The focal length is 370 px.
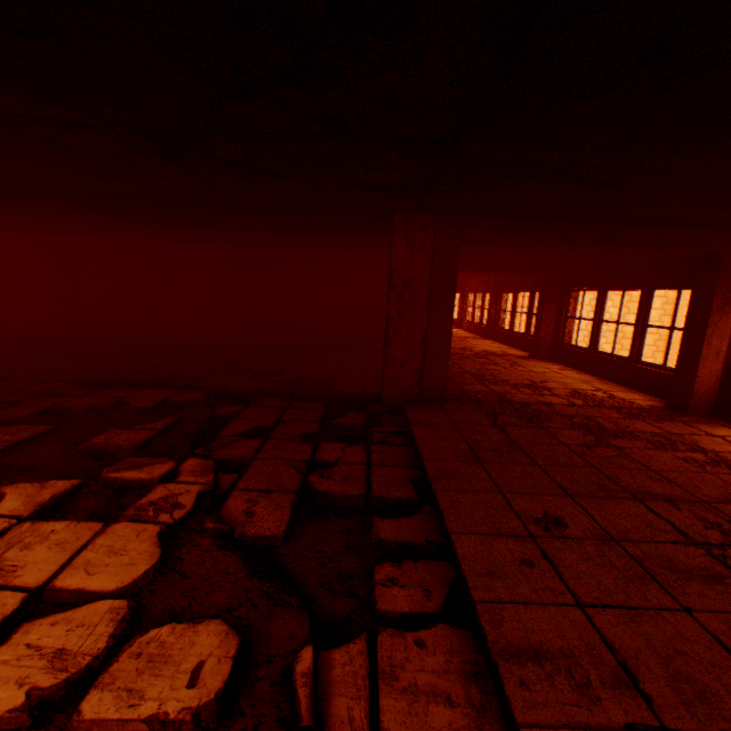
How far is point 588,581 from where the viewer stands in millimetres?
2053

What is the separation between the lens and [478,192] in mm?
3867

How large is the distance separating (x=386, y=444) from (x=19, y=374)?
20.0ft

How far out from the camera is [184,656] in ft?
5.17

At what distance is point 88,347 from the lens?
27.9 ft

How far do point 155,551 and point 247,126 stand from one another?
9.52ft

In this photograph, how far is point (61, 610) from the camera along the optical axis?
5.80 ft

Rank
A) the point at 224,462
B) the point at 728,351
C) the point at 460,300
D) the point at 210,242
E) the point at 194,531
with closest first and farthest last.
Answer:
the point at 194,531
the point at 224,462
the point at 728,351
the point at 210,242
the point at 460,300

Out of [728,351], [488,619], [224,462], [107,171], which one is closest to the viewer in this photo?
[488,619]

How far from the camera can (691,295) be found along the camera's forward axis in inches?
219

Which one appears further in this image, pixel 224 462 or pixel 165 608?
pixel 224 462

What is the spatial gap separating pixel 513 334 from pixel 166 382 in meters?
11.4

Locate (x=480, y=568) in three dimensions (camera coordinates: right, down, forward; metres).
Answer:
(0.66, 1.17, 2.12)

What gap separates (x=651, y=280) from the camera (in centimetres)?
696

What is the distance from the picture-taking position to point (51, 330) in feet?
33.8

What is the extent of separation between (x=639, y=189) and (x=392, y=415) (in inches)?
143

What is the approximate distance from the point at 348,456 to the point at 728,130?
3686 mm

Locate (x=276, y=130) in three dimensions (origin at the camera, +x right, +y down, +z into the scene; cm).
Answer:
(-65, -172, 268)

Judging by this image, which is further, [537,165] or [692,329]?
[692,329]

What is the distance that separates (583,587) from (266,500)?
2124 mm

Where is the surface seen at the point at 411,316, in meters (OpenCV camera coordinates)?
(0.67, -0.70, 5.28)

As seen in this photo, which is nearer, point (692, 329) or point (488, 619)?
point (488, 619)

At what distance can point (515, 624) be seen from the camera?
1759mm
